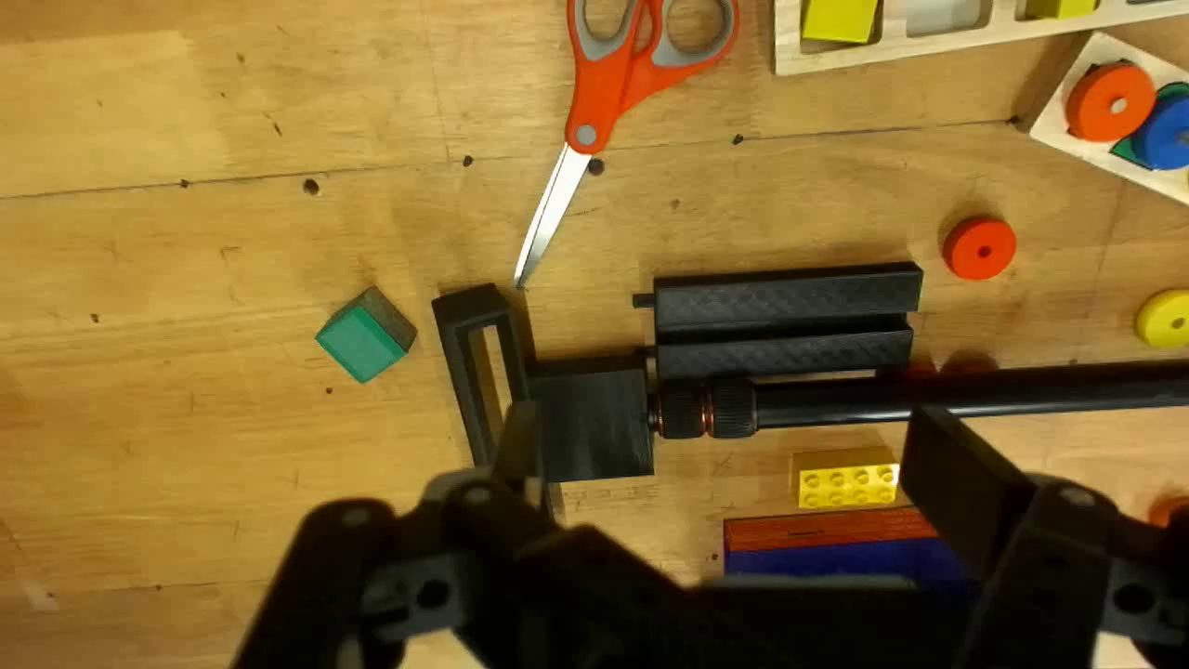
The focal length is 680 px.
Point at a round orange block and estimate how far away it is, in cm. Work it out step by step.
Location: (980, 248)
Edges: (965, 218), (994, 277)
Apparent span = √((994 - 965)² + (277 - 218)²) = 66 px
True span ≈ 3.9 cm
Depth = focal length × true span / apparent span = 680 × 3.9 / 66 = 40.2 cm
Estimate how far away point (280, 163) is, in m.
0.371
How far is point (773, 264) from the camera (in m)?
0.399
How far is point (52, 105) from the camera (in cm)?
36.0
